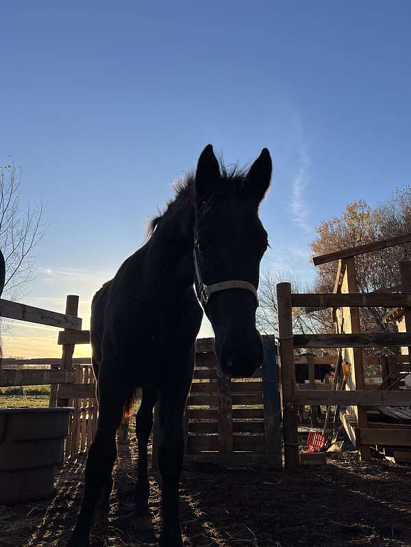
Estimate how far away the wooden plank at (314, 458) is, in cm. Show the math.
Edges: (299, 458), (326, 458)
Physical size ≈ 34.8 cm
Apparent size = 326 - 299 = 27 px
Focal length ≈ 400 px
Depth = focal length · physical size / apparent size = 400 · 34.8 / 27 = 515.6 cm
